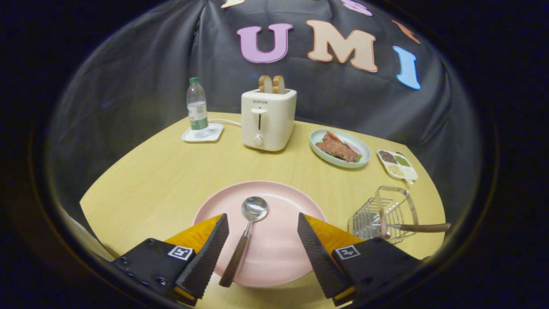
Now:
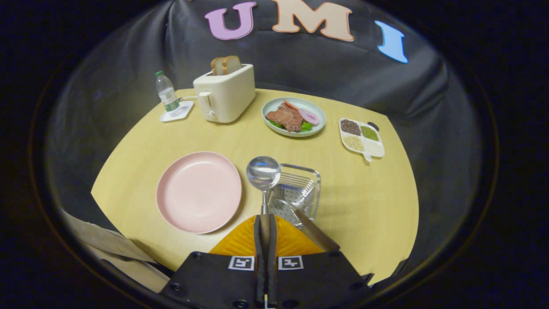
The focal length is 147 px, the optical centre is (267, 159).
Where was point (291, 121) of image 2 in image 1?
[347, 152]
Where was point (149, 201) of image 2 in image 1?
hidden
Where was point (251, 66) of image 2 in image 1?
[295, 92]
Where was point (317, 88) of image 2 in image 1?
[346, 121]
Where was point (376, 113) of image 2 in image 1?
[397, 143]
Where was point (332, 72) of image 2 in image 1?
[360, 105]
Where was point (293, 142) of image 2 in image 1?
[348, 173]
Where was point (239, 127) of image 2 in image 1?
[288, 157]
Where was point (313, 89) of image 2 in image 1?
[342, 122]
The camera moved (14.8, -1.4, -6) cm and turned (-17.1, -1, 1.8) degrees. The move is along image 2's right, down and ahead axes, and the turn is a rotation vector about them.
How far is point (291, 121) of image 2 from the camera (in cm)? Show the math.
Same point in image 1: (347, 152)
Lens distortion: too large to triangulate
Depth ≈ 38.0 cm
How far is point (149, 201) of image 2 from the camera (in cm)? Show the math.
Same point in image 1: hidden, so can't triangulate
Depth ≈ 27.9 cm
